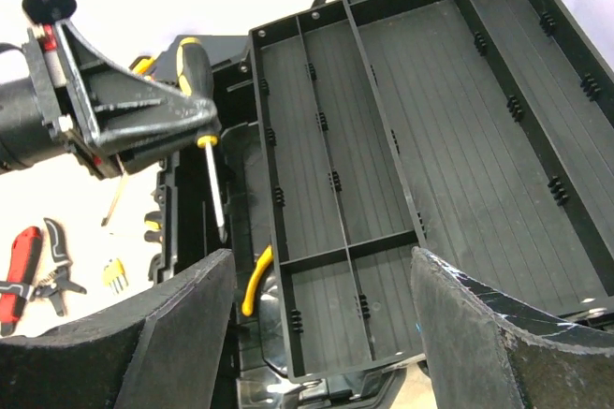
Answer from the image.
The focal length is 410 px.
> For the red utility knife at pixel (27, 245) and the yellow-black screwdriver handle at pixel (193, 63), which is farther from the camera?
red utility knife
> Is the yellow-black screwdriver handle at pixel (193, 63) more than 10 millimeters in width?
yep
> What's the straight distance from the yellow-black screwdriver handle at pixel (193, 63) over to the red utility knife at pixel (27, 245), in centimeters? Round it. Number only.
50
